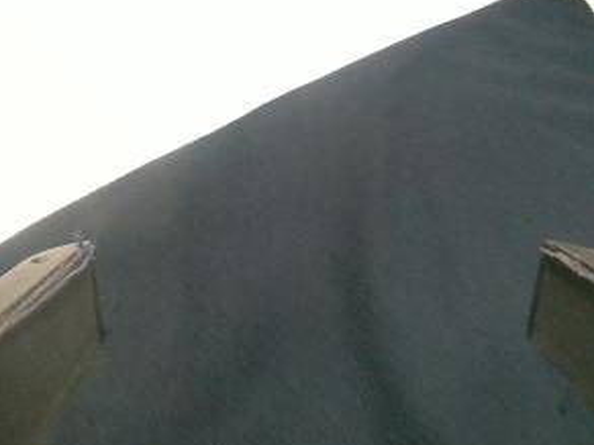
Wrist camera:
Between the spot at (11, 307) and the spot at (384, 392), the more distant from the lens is the spot at (384, 392).
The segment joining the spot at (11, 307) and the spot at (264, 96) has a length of 9 inches.
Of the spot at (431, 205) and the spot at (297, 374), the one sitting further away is the spot at (431, 205).
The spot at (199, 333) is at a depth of 7 inches.
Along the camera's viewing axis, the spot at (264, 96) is 10 inches out.
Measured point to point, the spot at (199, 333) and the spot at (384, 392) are 3 inches apart.
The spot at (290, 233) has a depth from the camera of 8 inches.
